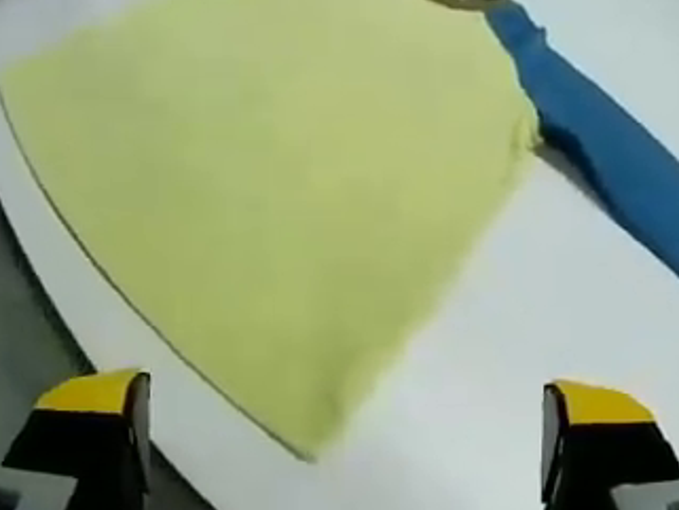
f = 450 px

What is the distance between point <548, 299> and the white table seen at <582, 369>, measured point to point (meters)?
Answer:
0.044 metres
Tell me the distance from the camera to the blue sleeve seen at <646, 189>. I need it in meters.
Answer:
0.272 metres
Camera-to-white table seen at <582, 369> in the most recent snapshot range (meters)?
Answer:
0.205 metres
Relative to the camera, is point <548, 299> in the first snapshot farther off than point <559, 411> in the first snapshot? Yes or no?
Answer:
yes
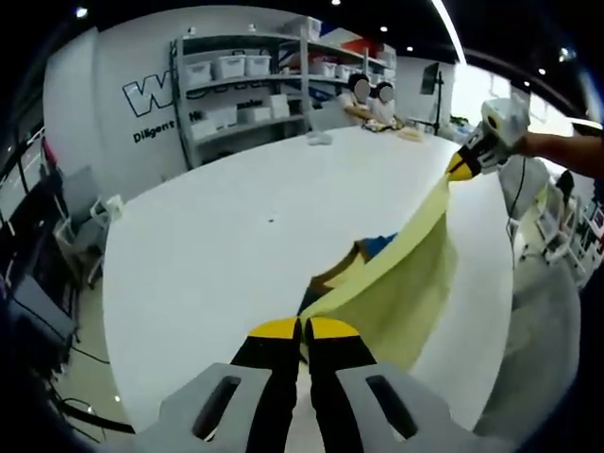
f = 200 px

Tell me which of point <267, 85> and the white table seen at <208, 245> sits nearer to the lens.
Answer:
the white table seen at <208, 245>
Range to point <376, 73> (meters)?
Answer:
3.277 metres
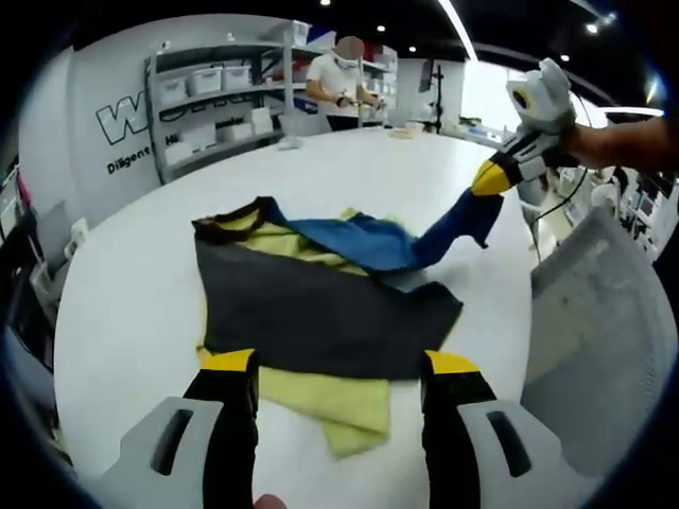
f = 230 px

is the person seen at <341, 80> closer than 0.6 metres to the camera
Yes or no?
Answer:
no
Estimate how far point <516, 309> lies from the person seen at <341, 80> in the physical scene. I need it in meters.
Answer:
1.810 metres
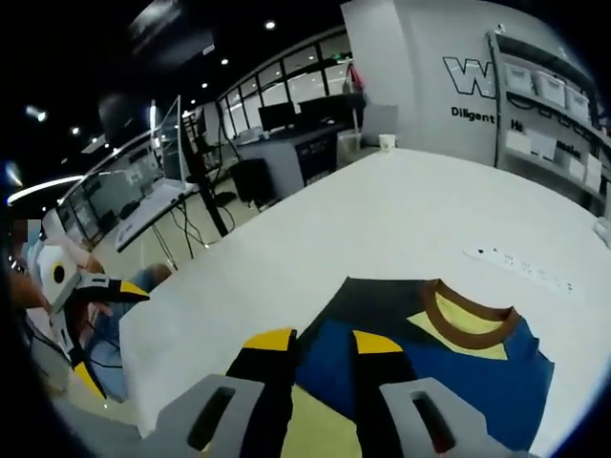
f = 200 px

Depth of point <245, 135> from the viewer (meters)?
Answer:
3.206 metres
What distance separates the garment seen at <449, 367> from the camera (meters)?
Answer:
0.143 metres
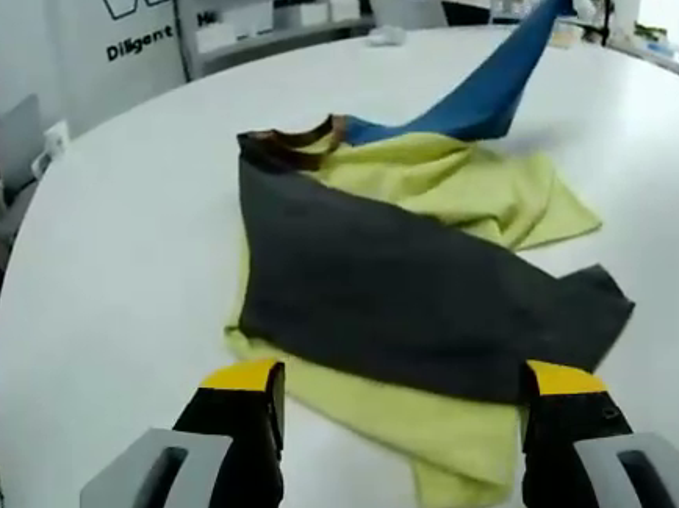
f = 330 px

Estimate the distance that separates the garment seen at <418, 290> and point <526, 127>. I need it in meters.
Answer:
0.344 metres
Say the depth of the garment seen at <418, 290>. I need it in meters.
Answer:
0.211 metres
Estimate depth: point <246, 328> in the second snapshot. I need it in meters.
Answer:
0.264 metres
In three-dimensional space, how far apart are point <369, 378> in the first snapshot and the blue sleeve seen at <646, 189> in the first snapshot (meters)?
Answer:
0.245 metres
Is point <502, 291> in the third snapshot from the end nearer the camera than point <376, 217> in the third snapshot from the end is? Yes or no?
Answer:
yes
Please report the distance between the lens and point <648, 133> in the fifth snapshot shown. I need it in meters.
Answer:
0.362 metres
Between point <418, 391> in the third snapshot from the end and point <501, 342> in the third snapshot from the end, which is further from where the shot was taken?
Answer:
point <501, 342> in the third snapshot from the end
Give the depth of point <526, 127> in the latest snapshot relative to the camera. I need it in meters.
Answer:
0.392 metres
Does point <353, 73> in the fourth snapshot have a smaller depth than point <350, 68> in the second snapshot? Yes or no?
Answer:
yes
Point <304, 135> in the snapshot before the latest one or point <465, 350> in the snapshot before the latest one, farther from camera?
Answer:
point <304, 135> in the snapshot before the latest one
